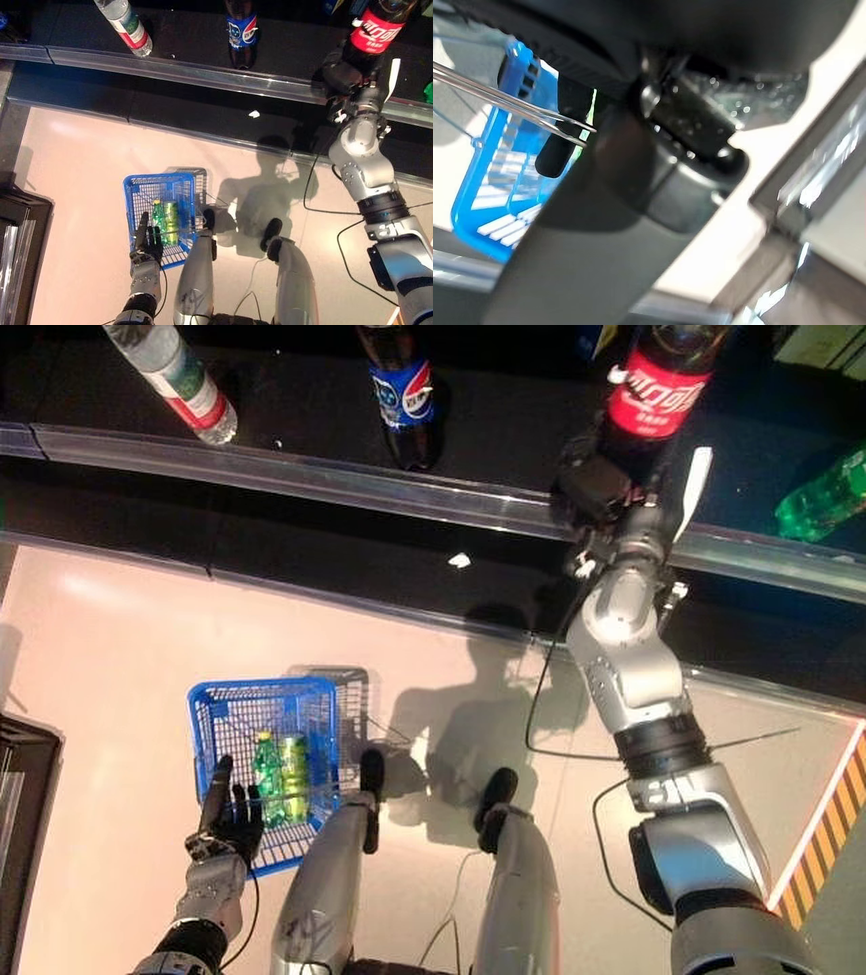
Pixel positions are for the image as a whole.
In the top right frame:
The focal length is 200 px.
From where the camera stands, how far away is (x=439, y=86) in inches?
15.31

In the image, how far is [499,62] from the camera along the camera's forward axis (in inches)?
16.55

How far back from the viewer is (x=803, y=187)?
81.0cm

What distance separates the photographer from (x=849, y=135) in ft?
2.570

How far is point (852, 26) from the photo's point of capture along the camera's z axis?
2.679ft

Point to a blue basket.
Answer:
(490, 203)

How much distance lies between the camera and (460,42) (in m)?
0.374

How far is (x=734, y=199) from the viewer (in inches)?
36.81
